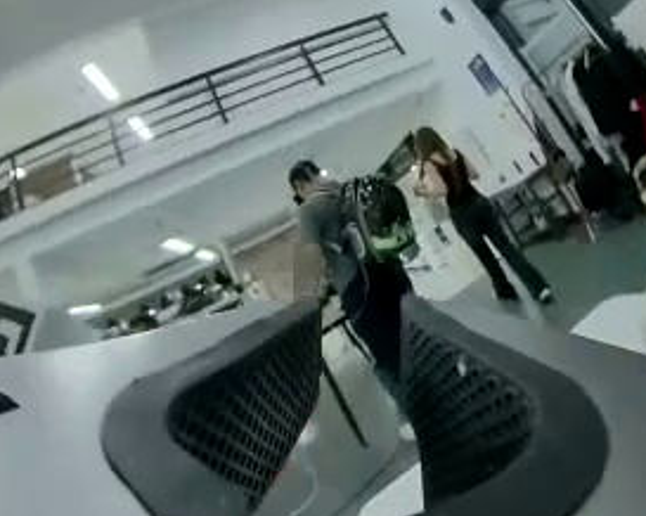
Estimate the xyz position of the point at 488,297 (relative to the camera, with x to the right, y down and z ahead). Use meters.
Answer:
(1.517, 0.426, 3.265)

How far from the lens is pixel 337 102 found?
380.2 cm

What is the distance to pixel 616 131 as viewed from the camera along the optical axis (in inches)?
82.93

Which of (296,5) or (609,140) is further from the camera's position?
(296,5)

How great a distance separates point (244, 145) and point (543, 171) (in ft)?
10.30

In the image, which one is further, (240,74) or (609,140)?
(240,74)

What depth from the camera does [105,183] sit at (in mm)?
3384

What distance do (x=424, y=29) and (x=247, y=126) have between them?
249.8 centimetres

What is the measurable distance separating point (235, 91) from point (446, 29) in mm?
2615

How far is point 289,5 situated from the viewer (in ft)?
13.36

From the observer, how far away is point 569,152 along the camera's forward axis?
2924mm

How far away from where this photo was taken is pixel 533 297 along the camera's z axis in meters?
2.52

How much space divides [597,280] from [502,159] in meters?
2.11

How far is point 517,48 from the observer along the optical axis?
2.95m

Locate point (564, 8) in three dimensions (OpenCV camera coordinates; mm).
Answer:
(2188, -2070, 2220)

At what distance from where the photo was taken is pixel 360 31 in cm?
408.2

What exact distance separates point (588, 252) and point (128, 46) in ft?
19.22

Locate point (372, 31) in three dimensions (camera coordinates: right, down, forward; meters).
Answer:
(0.649, -2.990, 4.102)

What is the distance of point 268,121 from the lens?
3.65 metres

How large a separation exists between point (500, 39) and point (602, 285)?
8.629 feet
